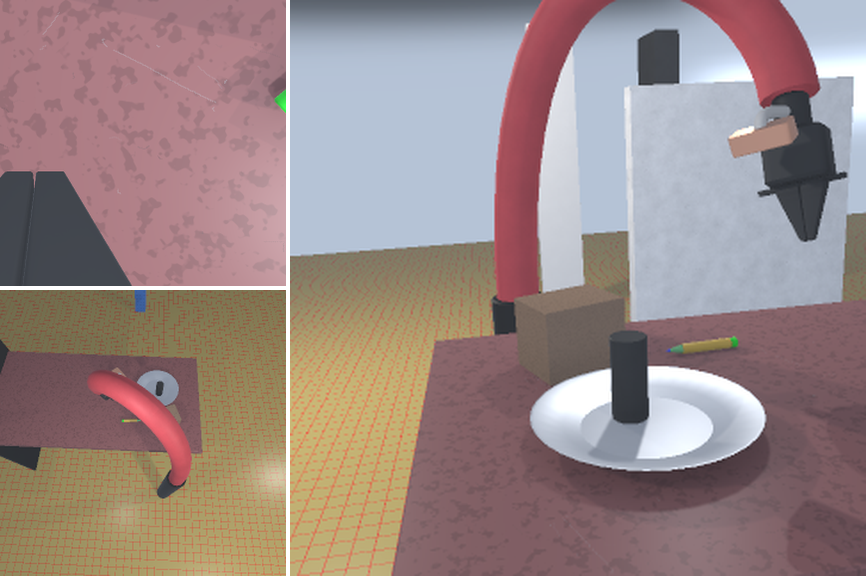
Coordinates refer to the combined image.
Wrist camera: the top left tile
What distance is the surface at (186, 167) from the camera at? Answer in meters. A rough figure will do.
Approx. 0.27 meters.
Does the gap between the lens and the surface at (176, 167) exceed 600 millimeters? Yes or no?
No.
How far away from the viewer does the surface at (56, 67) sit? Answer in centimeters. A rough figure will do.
Approx. 26 centimeters.
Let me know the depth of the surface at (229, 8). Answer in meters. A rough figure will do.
Approx. 0.25 meters.
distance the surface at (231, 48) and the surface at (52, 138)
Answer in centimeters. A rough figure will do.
Approx. 12 centimeters.
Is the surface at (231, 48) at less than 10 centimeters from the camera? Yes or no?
No.
